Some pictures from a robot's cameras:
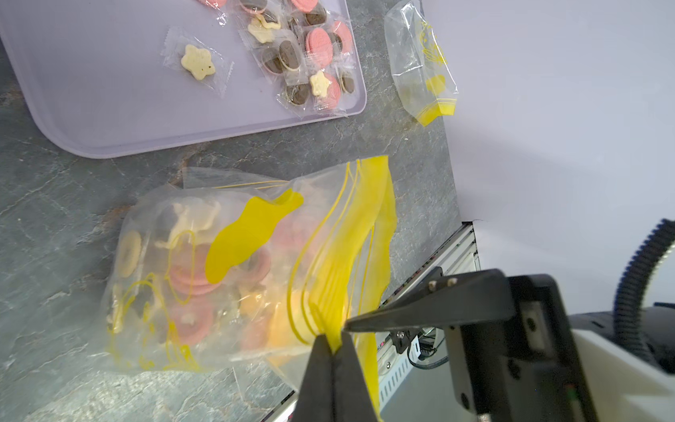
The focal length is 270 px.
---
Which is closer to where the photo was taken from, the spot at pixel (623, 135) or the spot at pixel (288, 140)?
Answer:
The spot at pixel (288, 140)
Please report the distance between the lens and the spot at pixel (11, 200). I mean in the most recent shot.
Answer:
Approximately 17.6 centimetres
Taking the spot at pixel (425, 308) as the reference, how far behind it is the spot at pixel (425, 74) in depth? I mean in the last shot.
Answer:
Approximately 35.7 centimetres
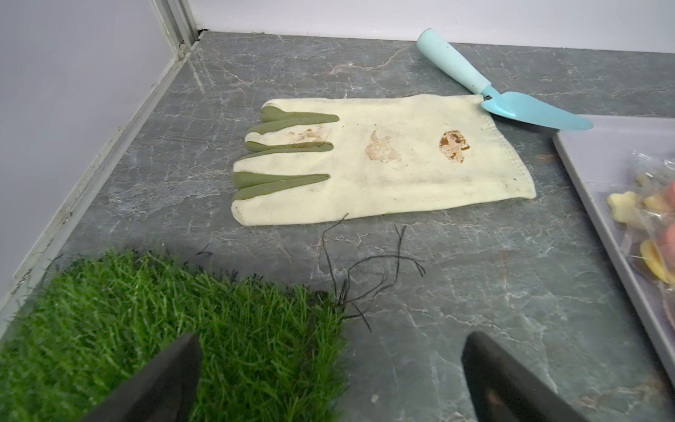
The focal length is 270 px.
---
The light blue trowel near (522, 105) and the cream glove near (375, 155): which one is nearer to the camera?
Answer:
The cream glove
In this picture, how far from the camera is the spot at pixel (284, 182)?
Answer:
Approximately 23.0 centimetres
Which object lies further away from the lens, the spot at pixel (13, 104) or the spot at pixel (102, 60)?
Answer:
The spot at pixel (102, 60)
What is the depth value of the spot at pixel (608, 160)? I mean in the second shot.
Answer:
Approximately 25.3 centimetres
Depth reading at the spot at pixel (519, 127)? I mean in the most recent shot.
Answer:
Approximately 28.2 centimetres
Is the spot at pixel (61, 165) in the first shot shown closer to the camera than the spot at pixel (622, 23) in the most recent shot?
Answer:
Yep
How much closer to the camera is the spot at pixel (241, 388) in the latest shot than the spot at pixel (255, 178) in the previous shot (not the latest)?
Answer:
16.6 centimetres
